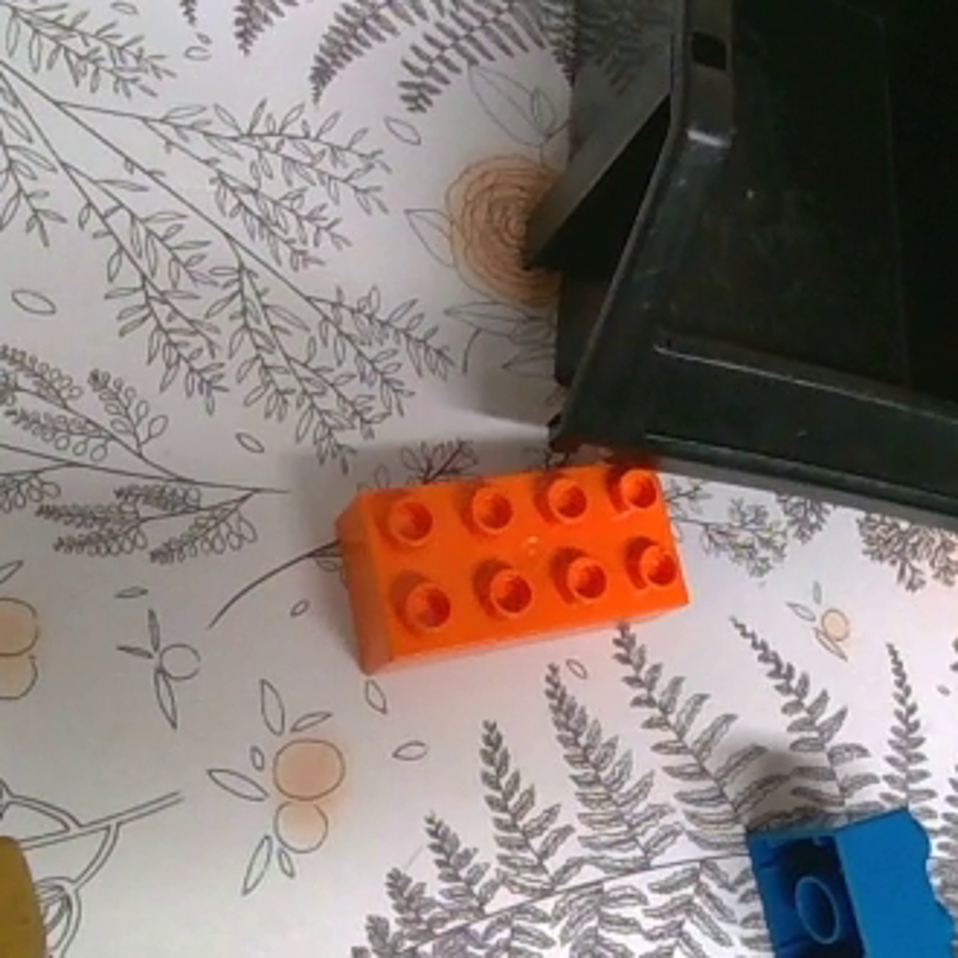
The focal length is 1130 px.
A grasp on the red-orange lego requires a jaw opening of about 3 centimeters.
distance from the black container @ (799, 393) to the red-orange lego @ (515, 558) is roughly 7 centimeters
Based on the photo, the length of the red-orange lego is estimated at 7 centimeters.
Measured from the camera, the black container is 23 centimeters away.
